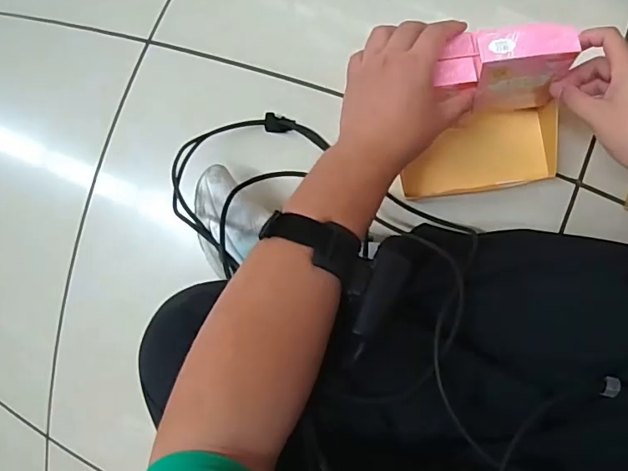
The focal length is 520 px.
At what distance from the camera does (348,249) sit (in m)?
0.366

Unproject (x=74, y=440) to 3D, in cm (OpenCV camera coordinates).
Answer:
(-40.2, 30.0, 70.8)

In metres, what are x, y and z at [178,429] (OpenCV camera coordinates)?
(-0.094, 0.119, 0.308)

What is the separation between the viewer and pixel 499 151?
54.1 cm

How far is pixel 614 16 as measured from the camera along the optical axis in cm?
52.5

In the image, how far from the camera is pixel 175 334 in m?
0.418

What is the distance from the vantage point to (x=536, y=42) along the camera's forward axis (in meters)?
0.355

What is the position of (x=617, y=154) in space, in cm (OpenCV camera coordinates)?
(23.5, -7.0, 35.3)

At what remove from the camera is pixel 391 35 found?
407mm

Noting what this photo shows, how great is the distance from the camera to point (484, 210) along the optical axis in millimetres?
537

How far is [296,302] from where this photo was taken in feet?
1.090

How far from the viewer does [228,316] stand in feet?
1.095
